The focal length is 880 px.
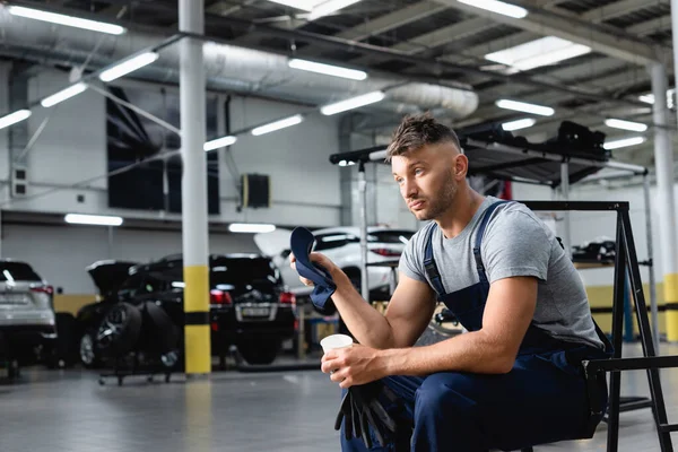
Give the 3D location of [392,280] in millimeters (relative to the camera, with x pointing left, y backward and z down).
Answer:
(-370, -6074, 378)

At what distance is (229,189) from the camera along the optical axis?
20203mm

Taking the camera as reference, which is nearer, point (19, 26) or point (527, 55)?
point (19, 26)

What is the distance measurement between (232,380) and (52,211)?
26.8 ft

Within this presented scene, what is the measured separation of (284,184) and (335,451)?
16733mm

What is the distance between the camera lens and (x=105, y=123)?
722 inches

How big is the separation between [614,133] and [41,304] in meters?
18.7

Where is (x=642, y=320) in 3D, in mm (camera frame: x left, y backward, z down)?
(-1021, -2963, 318)

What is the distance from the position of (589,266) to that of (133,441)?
3.73 metres

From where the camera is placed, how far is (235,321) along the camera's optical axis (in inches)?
465

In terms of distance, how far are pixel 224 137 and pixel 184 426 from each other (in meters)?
11.3

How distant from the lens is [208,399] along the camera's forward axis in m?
8.07

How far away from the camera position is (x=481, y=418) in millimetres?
2004

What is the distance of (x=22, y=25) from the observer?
12.3 meters

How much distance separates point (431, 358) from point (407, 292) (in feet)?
1.43

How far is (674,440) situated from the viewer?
4641mm

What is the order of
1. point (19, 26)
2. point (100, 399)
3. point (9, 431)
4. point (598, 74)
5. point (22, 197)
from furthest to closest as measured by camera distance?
1. point (598, 74)
2. point (22, 197)
3. point (19, 26)
4. point (100, 399)
5. point (9, 431)

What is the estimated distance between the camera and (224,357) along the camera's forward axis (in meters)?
12.9

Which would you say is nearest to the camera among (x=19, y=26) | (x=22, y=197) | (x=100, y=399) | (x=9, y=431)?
(x=9, y=431)

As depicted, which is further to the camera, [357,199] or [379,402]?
[357,199]

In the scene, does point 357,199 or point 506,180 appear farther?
point 357,199

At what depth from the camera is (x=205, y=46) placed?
13.9 m

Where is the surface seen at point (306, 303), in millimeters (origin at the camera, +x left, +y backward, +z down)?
(563, -15391, 1353)
